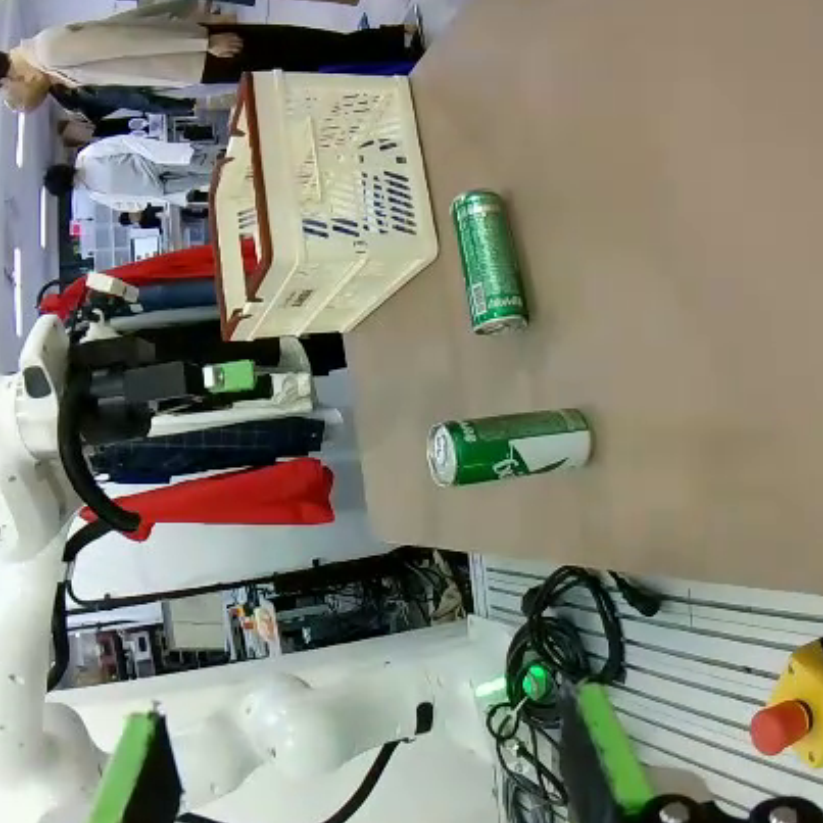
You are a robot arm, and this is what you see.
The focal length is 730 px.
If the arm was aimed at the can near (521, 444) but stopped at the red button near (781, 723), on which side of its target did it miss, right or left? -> Right.
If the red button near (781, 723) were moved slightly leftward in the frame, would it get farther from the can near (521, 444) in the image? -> No.
